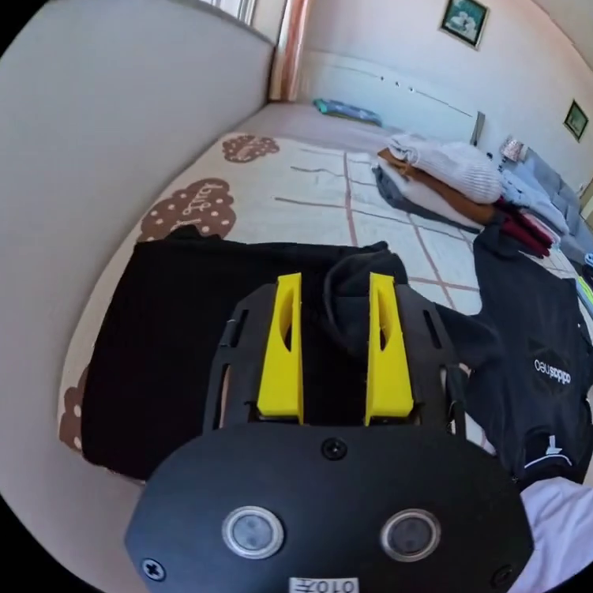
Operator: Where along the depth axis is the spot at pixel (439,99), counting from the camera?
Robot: About 1524 mm.
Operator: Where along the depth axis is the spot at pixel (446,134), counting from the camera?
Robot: About 1806 mm.
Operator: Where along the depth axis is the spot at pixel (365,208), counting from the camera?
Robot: About 709 mm.
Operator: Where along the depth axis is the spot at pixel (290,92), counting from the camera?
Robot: About 1580 mm.
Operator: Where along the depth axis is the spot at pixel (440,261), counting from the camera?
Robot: About 596 mm.
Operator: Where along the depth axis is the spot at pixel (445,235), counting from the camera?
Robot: About 683 mm.
